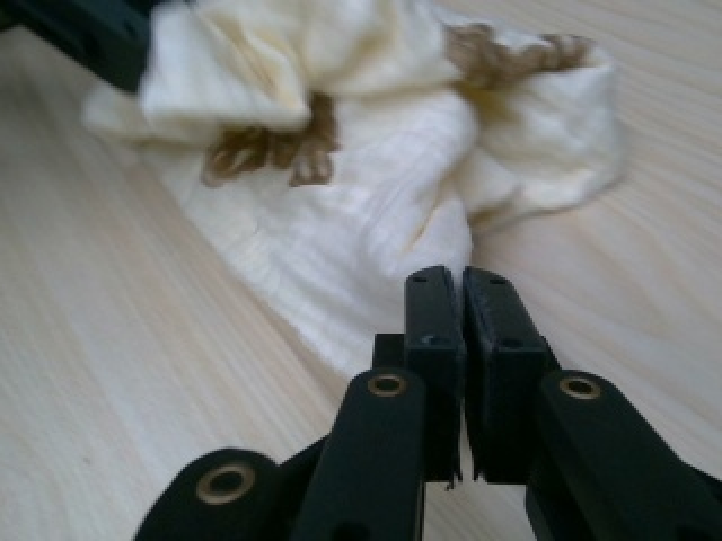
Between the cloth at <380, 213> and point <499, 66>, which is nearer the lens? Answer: The cloth at <380, 213> is nearer.
